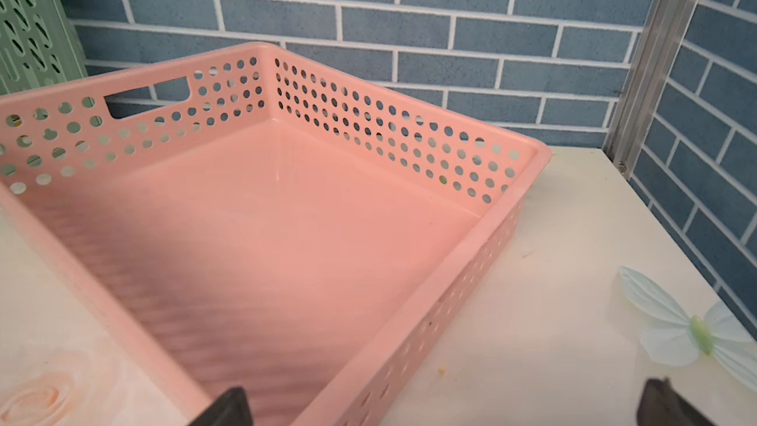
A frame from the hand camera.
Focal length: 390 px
[request] The pink basket at (275, 225): left or right of the hand?
[reply] left
[request] Depth estimate for the pink basket at (275, 225), please. Report lengths in meters. Leave out the unit.
[reply] 0.319
